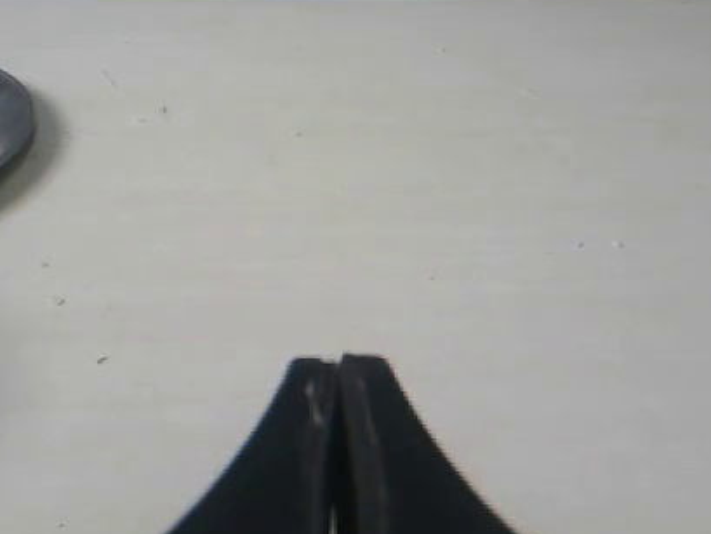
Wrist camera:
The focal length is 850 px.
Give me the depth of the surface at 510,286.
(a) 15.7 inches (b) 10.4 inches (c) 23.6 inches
a
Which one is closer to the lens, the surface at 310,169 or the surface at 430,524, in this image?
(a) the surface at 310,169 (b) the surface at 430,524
b
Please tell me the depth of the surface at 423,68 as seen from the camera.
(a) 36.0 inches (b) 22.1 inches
b
